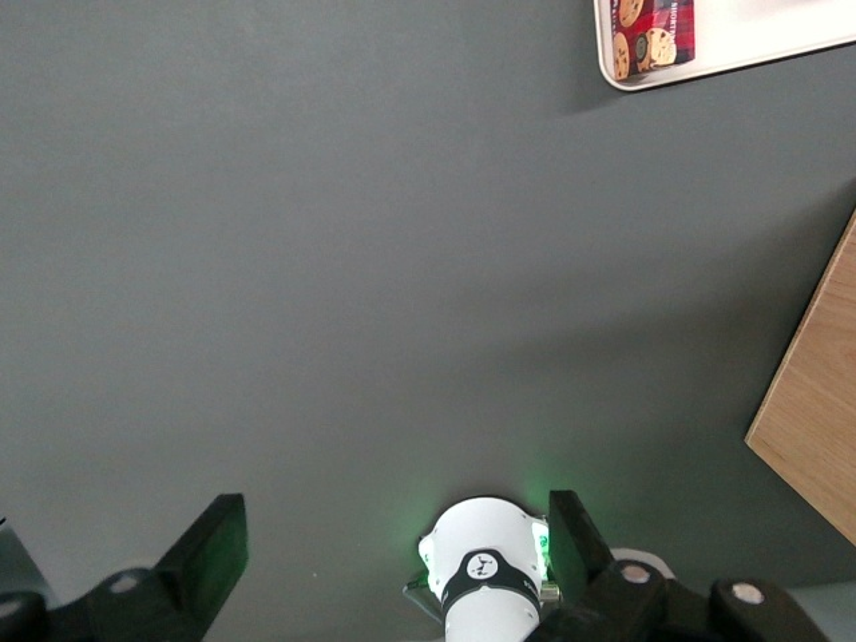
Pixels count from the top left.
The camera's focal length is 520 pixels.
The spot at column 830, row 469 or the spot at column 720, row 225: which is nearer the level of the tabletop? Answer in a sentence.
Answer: It's the spot at column 720, row 225.
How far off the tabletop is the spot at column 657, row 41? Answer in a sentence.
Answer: Its height is 3.0 inches.
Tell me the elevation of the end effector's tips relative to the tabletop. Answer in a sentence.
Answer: The drop is 17.9 inches.
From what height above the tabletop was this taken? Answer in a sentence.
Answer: The camera is at 23.2 inches.
